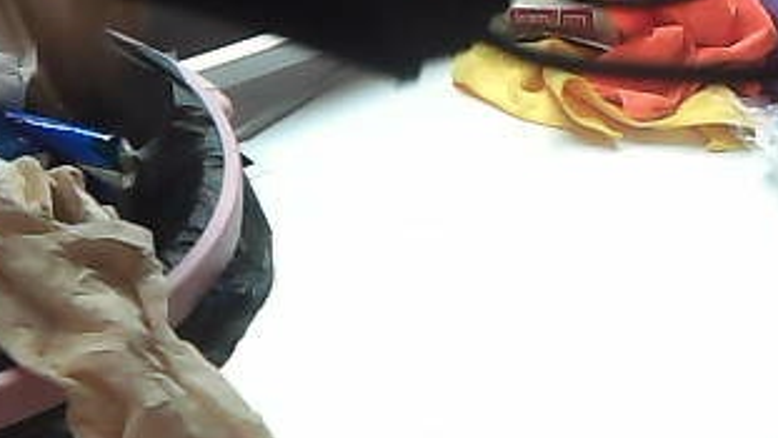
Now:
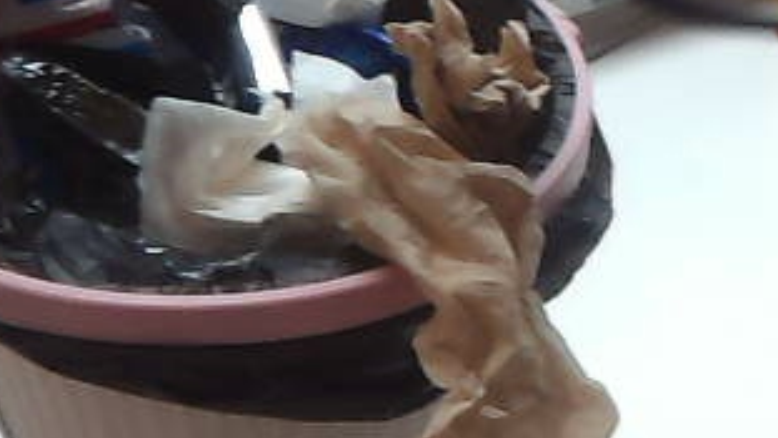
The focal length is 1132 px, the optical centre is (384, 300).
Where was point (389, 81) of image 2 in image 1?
[32, 165]
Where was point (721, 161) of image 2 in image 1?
[410, 208]
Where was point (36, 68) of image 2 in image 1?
out of view
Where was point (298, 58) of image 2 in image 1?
out of view
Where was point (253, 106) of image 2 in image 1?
out of view
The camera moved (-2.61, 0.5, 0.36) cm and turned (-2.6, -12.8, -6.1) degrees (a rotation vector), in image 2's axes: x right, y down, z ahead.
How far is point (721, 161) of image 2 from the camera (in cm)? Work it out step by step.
Match in image 1: (410, 208)
Lens distortion: small
With the camera's turn undone = (410, 208) rotated by (2.6, 12.8, 6.1) degrees = (682, 169)
Disparity in x = 682 - 721 = -39 px
Pixels from centre = 682 - 384 = 298 px
Depth = (focal length × move right - pixels from centre × move ahead) / disparity = (1132 × (-2.61) - 298 × 0.36) / (-39) = (-2954.52 - 107.28) / (-39) = -3061.8 / (-39) = 78.5 cm
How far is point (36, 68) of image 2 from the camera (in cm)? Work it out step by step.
Match in image 1: out of view, so can't triangulate
Estimated depth ≈ 38.5 cm
